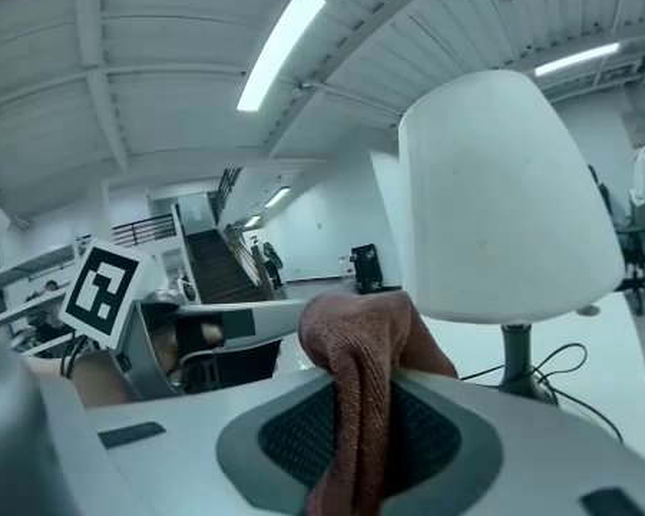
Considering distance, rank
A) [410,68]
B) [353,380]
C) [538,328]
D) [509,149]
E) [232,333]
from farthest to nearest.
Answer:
[410,68] → [538,328] → [232,333] → [509,149] → [353,380]

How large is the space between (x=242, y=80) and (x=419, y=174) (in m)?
2.563

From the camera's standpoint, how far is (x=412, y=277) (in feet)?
0.571

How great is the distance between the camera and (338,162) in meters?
3.732

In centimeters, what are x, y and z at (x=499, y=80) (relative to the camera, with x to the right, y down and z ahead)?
(12.0, -13.1, 9.7)

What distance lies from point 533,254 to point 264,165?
12.578ft

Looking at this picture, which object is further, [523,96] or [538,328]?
[538,328]

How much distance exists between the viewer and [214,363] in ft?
0.511

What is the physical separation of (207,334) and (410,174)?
0.673ft

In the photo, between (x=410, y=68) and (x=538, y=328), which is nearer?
(x=538, y=328)

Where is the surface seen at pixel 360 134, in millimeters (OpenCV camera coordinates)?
(561, -2021, 3209)

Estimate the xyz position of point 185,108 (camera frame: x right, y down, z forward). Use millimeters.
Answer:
(-1527, -1579, 1935)

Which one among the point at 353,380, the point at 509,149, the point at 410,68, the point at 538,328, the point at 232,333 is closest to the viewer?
the point at 353,380

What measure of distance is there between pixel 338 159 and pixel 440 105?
155.57 inches

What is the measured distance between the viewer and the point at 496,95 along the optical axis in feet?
0.327

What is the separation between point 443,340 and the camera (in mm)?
427

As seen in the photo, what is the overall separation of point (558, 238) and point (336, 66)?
8.130 ft

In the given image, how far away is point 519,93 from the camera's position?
0.090 m

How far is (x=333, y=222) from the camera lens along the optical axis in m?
4.253

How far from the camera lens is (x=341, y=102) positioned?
252.0cm

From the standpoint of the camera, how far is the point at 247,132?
2777 millimetres

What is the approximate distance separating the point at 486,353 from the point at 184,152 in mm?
3615
